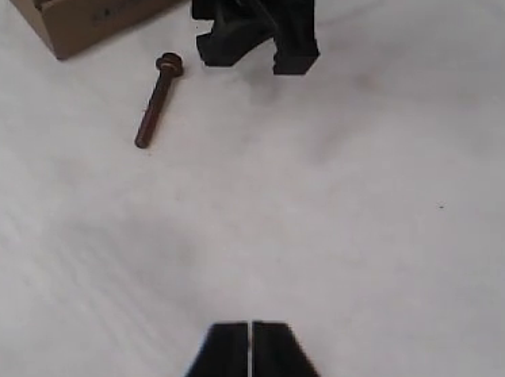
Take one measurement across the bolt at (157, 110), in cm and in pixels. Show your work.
Physical size ≈ 6.8 cm
Endpoints: (148, 146), (173, 53)
Size in the image = √((173 − 148)² + (146 − 53)²) = 96 px
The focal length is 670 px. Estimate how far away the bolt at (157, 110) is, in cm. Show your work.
Depth = focal length × physical size ÷ size in the image = 670 × 6.8 ÷ 96 = 47.5 cm
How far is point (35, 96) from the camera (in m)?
0.451
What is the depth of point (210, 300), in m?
0.385
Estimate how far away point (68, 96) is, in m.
0.452
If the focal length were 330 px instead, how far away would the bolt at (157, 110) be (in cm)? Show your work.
Depth = focal length × physical size ÷ size in the image = 330 × 6.8 ÷ 96 = 23.4 cm
